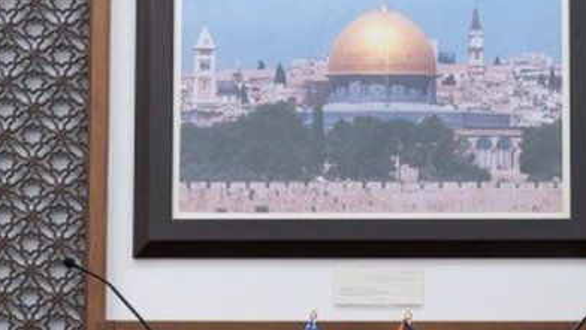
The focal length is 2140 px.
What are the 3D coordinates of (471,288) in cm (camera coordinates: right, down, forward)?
(47, 33, 566)

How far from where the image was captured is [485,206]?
570 centimetres

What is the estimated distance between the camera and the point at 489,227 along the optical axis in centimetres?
567

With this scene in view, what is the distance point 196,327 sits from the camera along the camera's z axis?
5667 millimetres

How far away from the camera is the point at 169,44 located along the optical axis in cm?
582

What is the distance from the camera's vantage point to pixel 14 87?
5861mm

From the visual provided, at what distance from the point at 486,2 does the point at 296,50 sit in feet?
1.73

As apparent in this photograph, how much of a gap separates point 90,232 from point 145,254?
0.53 ft

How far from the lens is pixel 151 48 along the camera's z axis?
19.1 feet

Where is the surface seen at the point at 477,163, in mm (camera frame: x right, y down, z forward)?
(494, -4, 5733)

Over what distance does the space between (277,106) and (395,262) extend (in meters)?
0.53

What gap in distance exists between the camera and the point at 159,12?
5821mm

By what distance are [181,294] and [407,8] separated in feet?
3.22

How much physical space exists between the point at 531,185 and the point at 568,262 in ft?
0.75

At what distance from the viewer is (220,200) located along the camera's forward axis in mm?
5752

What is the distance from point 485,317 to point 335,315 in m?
0.40

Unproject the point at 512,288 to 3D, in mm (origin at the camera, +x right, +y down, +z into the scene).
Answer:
(579, 328, 5654)

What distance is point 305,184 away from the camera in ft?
18.9
